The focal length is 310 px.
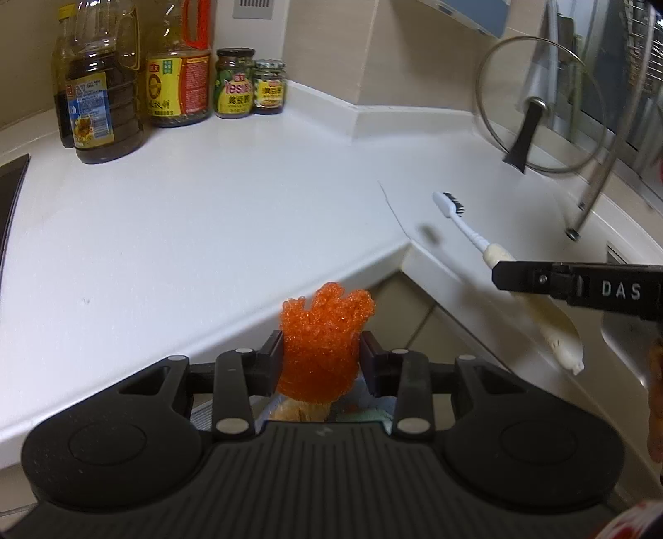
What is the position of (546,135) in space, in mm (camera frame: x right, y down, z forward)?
(531, -304, 556)

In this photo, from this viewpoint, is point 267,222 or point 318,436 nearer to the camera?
point 318,436

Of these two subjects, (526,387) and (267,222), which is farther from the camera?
(267,222)

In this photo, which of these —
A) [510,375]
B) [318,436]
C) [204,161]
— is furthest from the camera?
[204,161]

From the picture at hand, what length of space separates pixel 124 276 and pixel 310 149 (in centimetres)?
29.4

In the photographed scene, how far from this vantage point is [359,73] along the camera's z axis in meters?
0.392

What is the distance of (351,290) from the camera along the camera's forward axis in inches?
10.16

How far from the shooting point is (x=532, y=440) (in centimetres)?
4.7

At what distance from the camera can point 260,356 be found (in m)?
0.107

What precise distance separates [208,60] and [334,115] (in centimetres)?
22.2

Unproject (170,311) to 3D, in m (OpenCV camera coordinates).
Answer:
(-0.104, 0.033, 0.187)

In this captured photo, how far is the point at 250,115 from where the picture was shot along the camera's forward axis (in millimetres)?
485

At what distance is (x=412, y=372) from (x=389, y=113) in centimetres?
46.8

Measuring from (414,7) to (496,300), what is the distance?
442 mm

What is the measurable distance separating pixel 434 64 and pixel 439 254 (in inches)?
16.17

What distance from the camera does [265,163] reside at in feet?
1.166

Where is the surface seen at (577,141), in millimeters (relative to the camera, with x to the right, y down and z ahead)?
(614, -293, 521)

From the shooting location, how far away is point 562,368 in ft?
0.642

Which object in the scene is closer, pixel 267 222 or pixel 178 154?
pixel 267 222

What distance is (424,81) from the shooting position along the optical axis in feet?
1.557

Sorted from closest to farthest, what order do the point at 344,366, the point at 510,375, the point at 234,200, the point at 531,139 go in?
the point at 510,375 < the point at 344,366 < the point at 234,200 < the point at 531,139

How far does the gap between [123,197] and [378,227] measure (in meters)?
0.265

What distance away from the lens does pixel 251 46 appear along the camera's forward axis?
453mm
